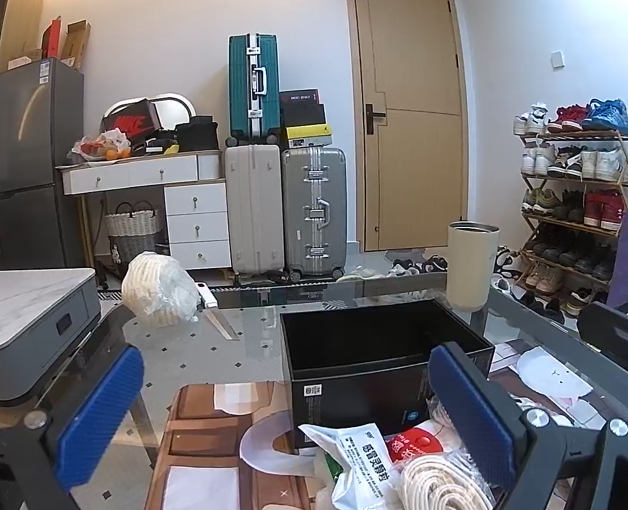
Which has the larger distance to the camera, the open black box located at (378, 354) or point (135, 104)? Answer: Between the open black box located at (378, 354) and point (135, 104), the more distant from the lens is point (135, 104).
How far from the camera would you say point (368, 309) is in m? Answer: Along the camera's viewing axis, point (368, 309) is 0.347 m out.
The white sachet located at (362, 465) and the grey low table located at (1, 332): which of them is farther from the lens? Answer: Checking the white sachet located at (362, 465) against the grey low table located at (1, 332), the farther from the camera turns out to be the grey low table.
Would you say the cream tumbler located at (473, 266) or point (171, 117) is farther from the camera? Answer: Of the pair the cream tumbler located at (473, 266) and point (171, 117), the one farther out is point (171, 117).
Estimate how far from the lens point (56, 441) is. Report lengths in m. Answer: Judging by eye, point (56, 441) is 0.050 m from the camera.
what is distance of point (109, 363) to the camera
Report lengths in m. Answer: From the viewpoint of this photo, point (109, 363) is 0.082 m away.
Tell me the distance from the camera to point (107, 125). Report lengths in m. Answer: The camera sees point (107, 125) at a depth of 1.731 m.
